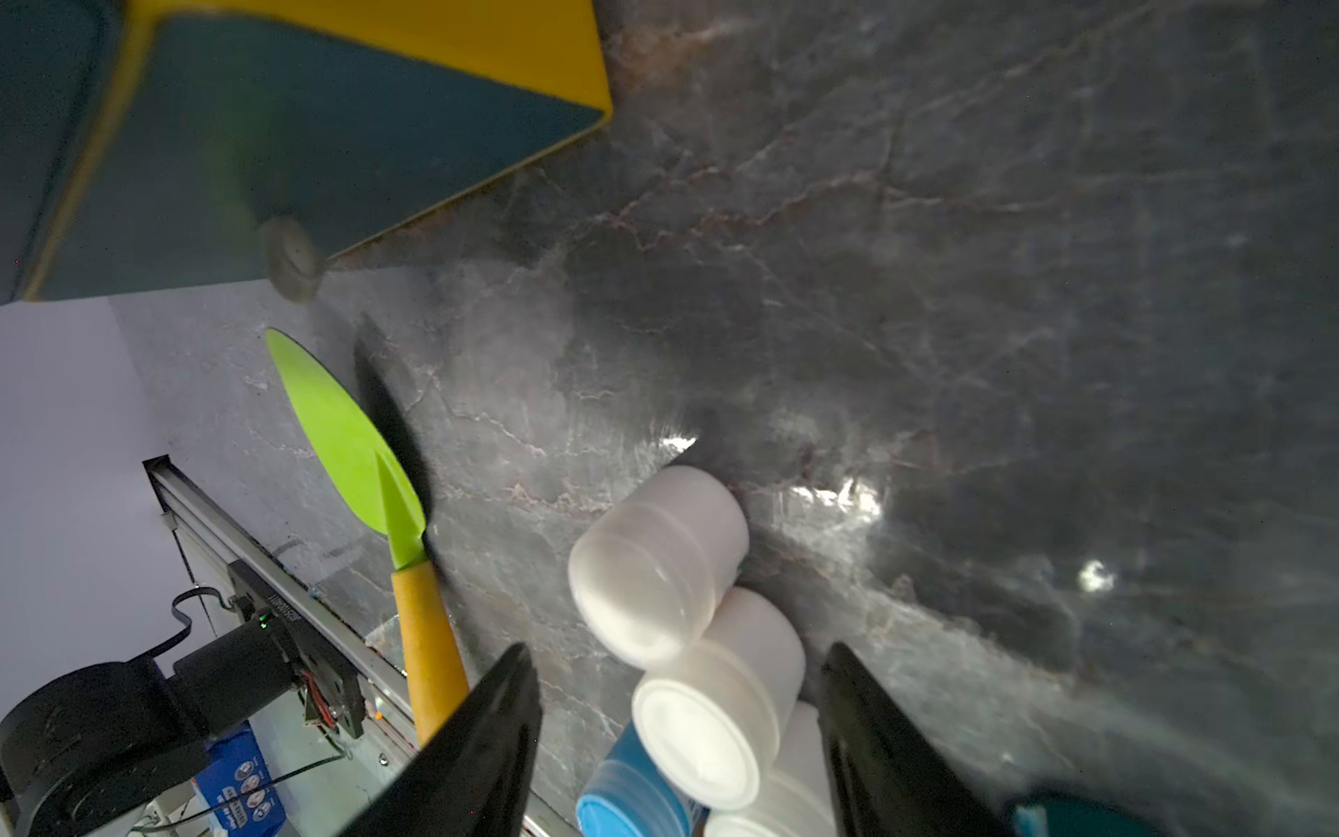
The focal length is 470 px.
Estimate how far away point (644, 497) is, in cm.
11.0
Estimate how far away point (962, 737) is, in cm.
10.7
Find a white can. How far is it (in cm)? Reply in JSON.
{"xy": [792, 806], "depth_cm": 10.6}
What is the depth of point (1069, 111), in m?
0.069
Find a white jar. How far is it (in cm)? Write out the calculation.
Pixel: (713, 704)
Edges: (663, 773), (798, 639)
Apparent span = √((798 - 663)² + (773 - 639)²) = 190 px
Real span ≈ 4.4 cm
Depth = focal length · real span / apparent span = 470 · 4.4 / 190 = 10.9 cm
